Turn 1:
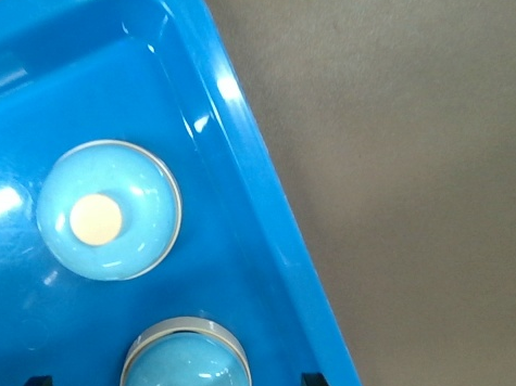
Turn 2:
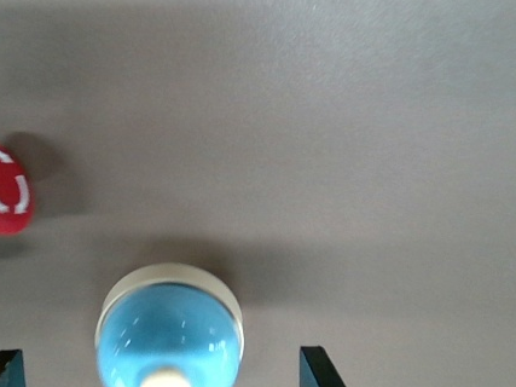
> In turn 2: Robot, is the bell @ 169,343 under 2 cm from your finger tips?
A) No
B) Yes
B
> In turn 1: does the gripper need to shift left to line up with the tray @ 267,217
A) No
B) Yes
A
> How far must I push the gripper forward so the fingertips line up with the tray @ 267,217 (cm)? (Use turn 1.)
1.6 cm.
